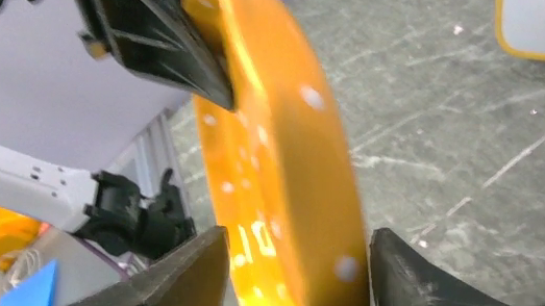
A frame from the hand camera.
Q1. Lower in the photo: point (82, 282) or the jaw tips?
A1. point (82, 282)

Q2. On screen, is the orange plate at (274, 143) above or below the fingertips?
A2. above

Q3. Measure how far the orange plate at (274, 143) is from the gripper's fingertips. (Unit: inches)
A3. roughly 1.9 inches

